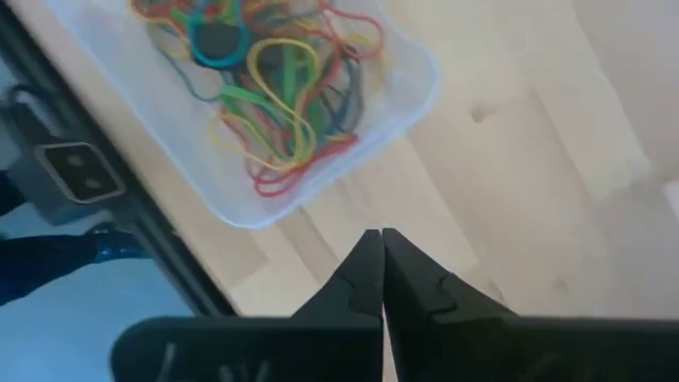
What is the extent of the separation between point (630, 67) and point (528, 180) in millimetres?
102

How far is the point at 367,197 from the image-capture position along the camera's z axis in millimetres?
260

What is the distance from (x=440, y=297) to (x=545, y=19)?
0.25m

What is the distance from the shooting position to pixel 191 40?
189 millimetres

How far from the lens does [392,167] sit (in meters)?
0.26

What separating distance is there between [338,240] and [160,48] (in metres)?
0.19

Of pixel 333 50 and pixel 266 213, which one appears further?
pixel 266 213

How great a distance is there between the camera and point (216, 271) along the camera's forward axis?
0.27m

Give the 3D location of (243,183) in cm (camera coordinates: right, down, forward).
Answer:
(-7.1, -0.5, 25.9)

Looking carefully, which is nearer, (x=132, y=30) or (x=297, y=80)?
(x=297, y=80)

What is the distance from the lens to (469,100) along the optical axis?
0.804 feet

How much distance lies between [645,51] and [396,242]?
0.881 ft

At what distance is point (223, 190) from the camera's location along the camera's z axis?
0.854 ft

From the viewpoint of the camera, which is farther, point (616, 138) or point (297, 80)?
point (616, 138)

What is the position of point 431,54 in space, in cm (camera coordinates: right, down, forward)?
(6.5, -9.5, 24.0)

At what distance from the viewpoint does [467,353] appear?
1.79 inches

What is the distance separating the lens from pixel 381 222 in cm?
26.3
